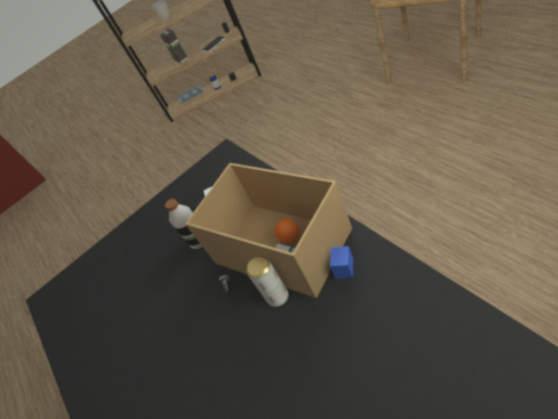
<question>Is the bottle at (179,221) nearer than 20 inches to the camera or not?</question>
<answer>No</answer>
<question>What's the range from the camera to the block at (342,262) (inches)?</question>
<answer>37.4 inches</answer>
<question>the depth at the point at (239,335) (inches)?</question>
<answer>38.4 inches</answer>
